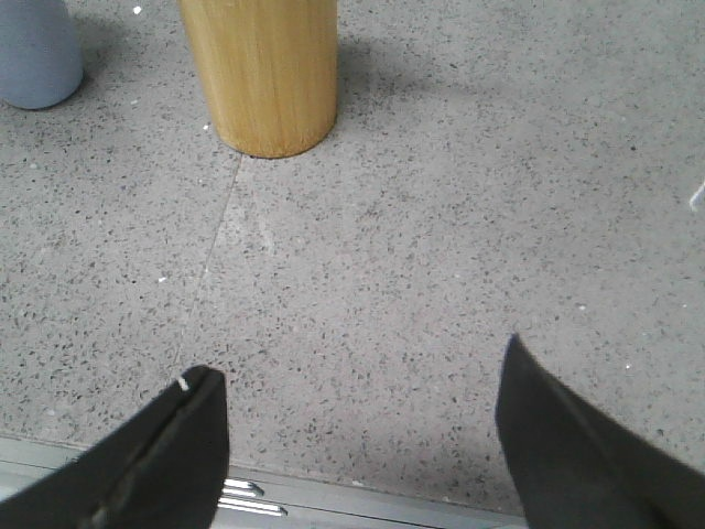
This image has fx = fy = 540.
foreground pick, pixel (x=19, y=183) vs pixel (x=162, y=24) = pixel (x=19, y=183)
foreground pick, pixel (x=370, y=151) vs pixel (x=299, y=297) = pixel (x=299, y=297)
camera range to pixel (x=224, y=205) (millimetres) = 313
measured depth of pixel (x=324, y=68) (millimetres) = 297
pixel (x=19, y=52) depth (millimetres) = 305
